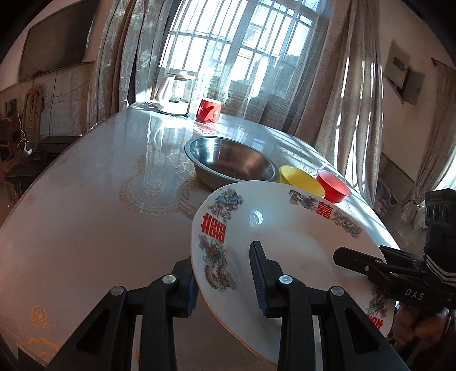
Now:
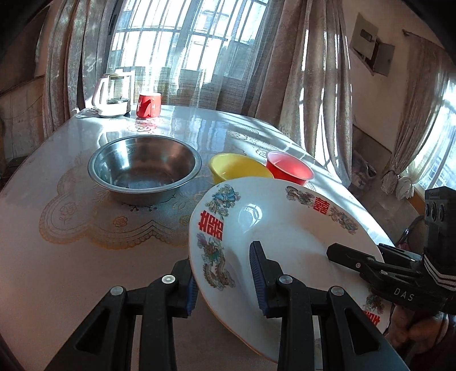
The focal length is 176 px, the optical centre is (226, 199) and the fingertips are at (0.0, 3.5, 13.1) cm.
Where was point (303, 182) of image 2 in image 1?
[342, 198]
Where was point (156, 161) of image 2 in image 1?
[236, 163]
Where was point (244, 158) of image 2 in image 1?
[300, 171]
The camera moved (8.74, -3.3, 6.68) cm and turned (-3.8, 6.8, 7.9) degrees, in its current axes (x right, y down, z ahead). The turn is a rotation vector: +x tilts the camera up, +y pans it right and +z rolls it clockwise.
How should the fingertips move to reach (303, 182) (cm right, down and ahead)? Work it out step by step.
In image 1: (342, 198)
Lens distortion: too large to triangulate
Depth: about 32.5 cm
Right of the camera: about 15.3 cm
Down from the camera: about -3.4 cm
Offset = (right, down, depth) - fingertips = (15.3, -3.4, 32.5) - (0.0, 3.5, 13.1) = (15.3, -6.9, 19.4) cm
Between the fingers? no
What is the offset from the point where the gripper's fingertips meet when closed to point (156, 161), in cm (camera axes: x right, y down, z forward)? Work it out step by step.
In image 1: (236, 163)
Lens distortion: too large to triangulate
Depth: about 29.3 cm
Right of the camera: about -12.6 cm
Down from the camera: about -6.8 cm
Offset = (right, down, depth) - fingertips = (-12.6, -6.8, 29.3) - (0.0, 3.5, 13.1) = (-12.6, -10.3, 16.2) cm
Between the fingers? no
